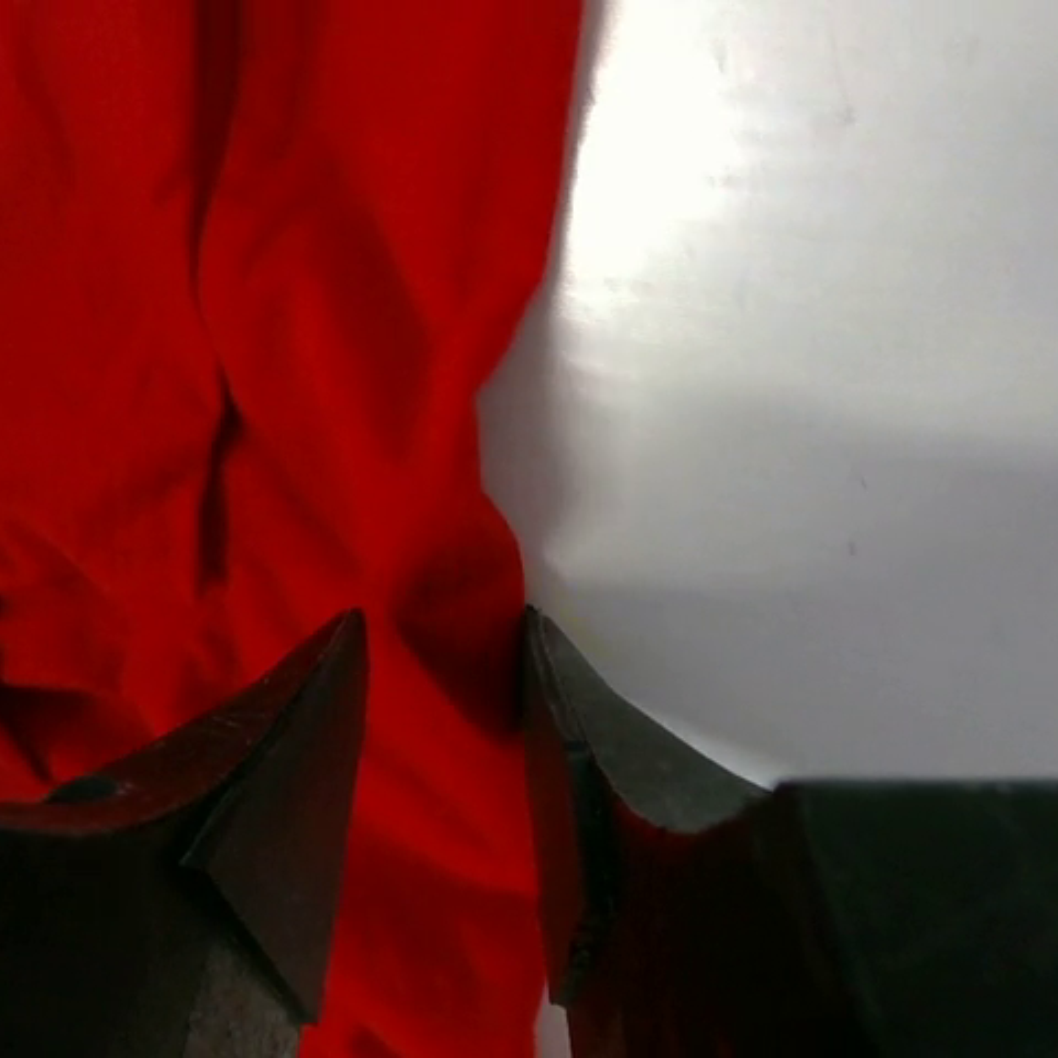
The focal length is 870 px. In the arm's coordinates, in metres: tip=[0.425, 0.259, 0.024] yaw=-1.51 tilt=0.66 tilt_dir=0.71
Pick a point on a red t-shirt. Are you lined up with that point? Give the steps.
Red t-shirt: at (82, 333)
Going straight down, the gripper lands at: (447, 626)
Gap right in the image ~ -0.078 m
Gap up in the image ~ 0.046 m
Image right, in the arm's axes = (cos(yaw), sin(yaw)) = (cos(-1.51), sin(-1.51)) = (0.061, -0.998)
Image up, in the arm's axes = (-sin(yaw), cos(yaw)) = (0.998, 0.061)
Move = gap right * image right + gap up * image up = -0.078 * (0.061, -0.998) + 0.046 * (0.998, 0.061) = (0.041, 0.081) m
Goal = tip + move = (0.425, 0.259) + (0.041, 0.081) = (0.466, 0.340) m
Length of the move = sqrt(0.041**2 + 0.081**2) = 0.091 m
Lined up (within 0.02 m)? 0.091 >= 0.02, so no
